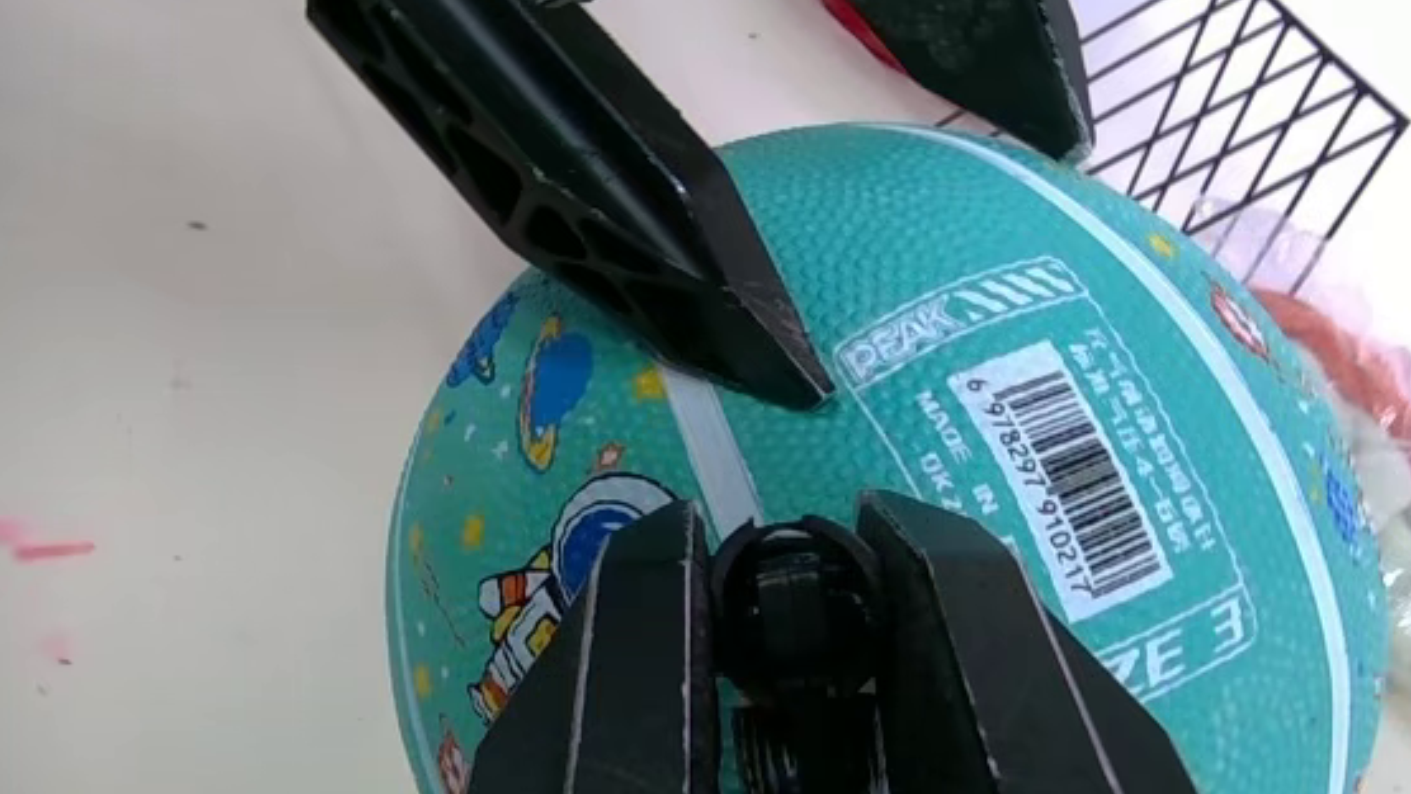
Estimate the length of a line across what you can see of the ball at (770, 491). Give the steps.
Physical size ≈ 13.3 cm
Edges: (412, 449), (1377, 564)
Apparent size = √((1377 − 412)² + (564 − 449)²) = 972 px
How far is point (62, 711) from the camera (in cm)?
19.7
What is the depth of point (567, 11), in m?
0.117
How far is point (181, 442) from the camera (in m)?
0.246
